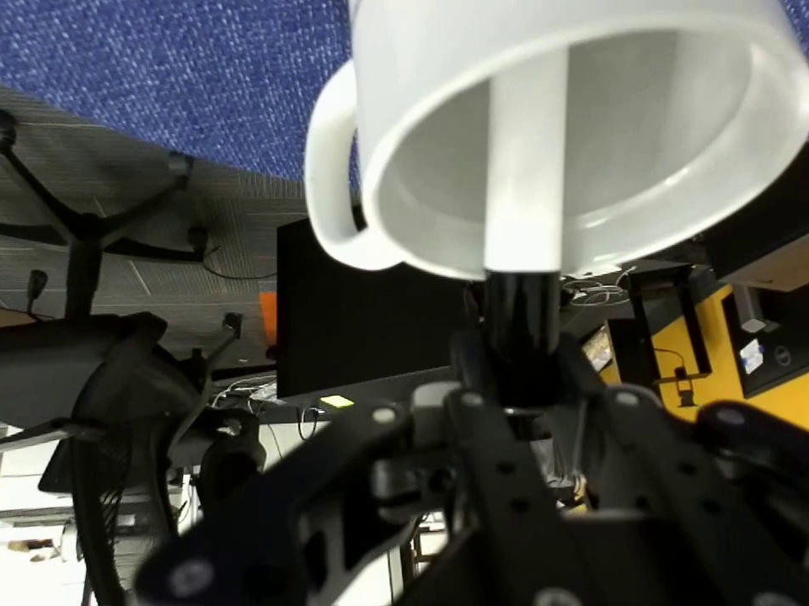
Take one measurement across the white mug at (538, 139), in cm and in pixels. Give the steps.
Actual size ≈ 8.6 cm
Edges: (358, 139), (806, 139)
Size in the image = 806 − 358 = 448 px
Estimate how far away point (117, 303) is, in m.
2.232
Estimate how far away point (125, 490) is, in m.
1.376
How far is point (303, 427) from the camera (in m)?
3.987
